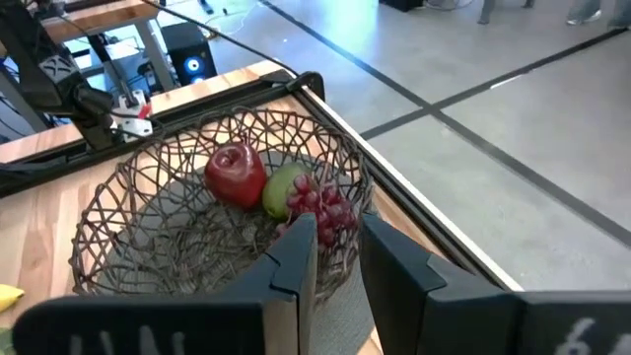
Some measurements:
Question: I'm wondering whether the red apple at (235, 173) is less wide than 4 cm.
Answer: No

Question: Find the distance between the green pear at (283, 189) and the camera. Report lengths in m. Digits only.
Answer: 0.395

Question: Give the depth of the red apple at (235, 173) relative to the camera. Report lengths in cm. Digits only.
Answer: 39.7

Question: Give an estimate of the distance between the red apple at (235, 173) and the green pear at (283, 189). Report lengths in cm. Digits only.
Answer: 6.3

